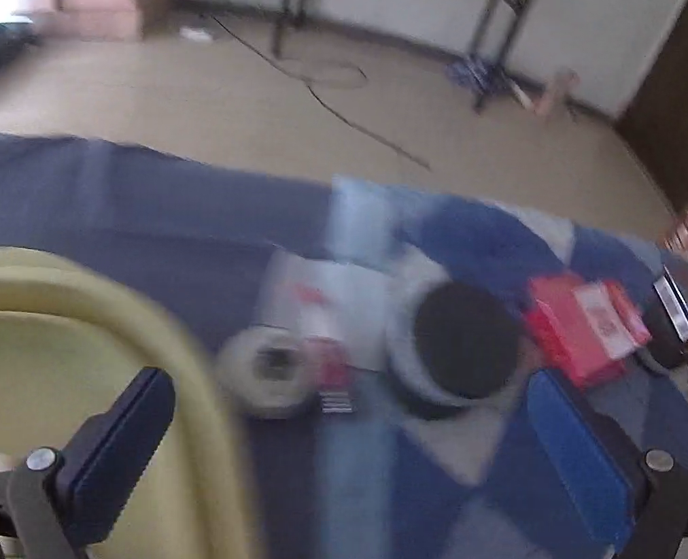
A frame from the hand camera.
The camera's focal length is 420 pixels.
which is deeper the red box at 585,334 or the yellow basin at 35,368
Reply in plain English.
Of the red box at 585,334 and the yellow basin at 35,368, the one with the larger depth is the red box.
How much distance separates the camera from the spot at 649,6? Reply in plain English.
The camera sees the spot at 649,6 at a depth of 134.8 centimetres.
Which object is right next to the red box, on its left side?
The round container with the black top is next to the red box on its left.
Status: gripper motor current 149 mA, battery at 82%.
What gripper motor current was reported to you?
149 mA
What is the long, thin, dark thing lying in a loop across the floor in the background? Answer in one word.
Cable
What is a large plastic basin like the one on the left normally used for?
It is normally used for holding water or items, such as when washing things.
